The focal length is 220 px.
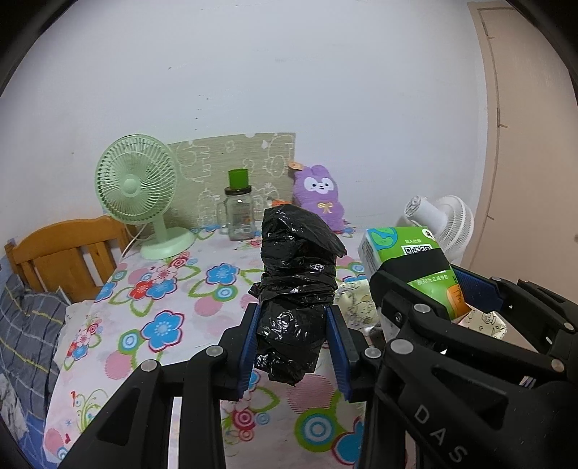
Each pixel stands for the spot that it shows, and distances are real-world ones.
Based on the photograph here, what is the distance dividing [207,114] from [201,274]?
46.2 cm

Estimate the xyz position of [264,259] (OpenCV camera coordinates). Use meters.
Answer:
(-0.015, 0.004, 0.129)

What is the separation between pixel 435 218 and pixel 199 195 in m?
0.806

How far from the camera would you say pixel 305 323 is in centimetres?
10.8

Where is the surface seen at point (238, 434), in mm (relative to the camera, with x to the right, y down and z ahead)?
(-58, 201, 180)

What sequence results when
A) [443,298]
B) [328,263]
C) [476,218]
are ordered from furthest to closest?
1. [476,218]
2. [328,263]
3. [443,298]

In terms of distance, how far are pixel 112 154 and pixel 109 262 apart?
0.467 meters

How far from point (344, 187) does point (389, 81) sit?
46.3cm

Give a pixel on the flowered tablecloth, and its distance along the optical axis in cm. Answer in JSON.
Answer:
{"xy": [170, 289], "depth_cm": 40.7}

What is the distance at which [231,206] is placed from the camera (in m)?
0.546

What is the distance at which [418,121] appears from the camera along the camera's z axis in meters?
0.665

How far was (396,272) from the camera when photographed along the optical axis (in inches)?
4.46

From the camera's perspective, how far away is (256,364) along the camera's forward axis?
0.106 metres

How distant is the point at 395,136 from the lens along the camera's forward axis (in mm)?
684

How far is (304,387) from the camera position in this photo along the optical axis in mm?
239

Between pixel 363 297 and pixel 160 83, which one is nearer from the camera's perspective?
pixel 363 297

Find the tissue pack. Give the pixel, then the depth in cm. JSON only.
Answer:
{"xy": [435, 287], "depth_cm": 10.3}

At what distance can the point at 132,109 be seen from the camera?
439 millimetres

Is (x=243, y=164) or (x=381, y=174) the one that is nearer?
(x=243, y=164)
